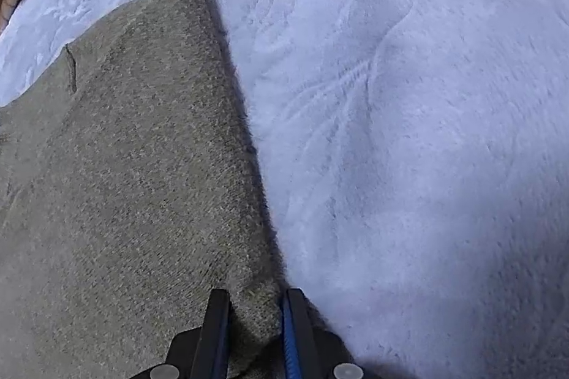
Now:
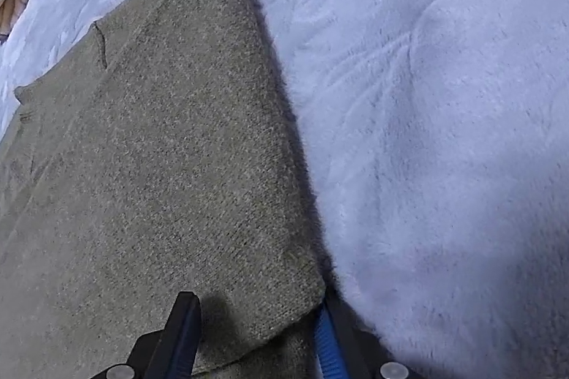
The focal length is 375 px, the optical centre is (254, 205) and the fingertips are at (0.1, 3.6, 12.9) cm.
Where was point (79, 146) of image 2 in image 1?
[48, 175]
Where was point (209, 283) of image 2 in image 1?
[185, 315]
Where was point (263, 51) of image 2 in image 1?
[225, 83]
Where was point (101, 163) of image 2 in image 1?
[70, 193]
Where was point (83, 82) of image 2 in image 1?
[55, 107]
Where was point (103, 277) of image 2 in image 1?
[74, 306]
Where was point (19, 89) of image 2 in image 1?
out of view
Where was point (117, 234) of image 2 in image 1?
[87, 265]
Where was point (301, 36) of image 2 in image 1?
[260, 66]
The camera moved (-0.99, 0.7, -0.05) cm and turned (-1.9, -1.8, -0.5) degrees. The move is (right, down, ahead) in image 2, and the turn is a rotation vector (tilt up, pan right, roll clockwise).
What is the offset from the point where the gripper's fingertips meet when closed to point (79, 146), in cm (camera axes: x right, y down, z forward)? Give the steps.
In image 1: (48, 175)
Lens distortion: too large to triangulate
Estimated depth ≈ 17.6 cm
Right of the camera ≈ -9.0 cm
Down from the camera ≈ -3.0 cm
From the fingertips = (right, down, depth) - fingertips = (-9.0, -3.0, 17.6) - (0.1, 3.6, 12.9) = (-9.1, -6.6, 4.7) cm
Between the fingers? no
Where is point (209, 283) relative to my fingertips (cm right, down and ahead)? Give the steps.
In image 1: (185, 315)
Lens distortion: too large to triangulate
Estimated depth ≈ 12.0 cm
Right of the camera = (x - centre x) * depth / focal length = (209 - 254) * 12.0 / 375 = -1.4 cm
Down from the camera = (y - centre y) * depth / focal length = (283 - 205) * 12.0 / 375 = 2.5 cm
From the fingertips = (right, down, depth) - fingertips = (-1.4, 2.5, 12.0) - (0.1, 3.6, 12.9) = (-1.5, -1.1, -0.9) cm
Between the fingers? maybe
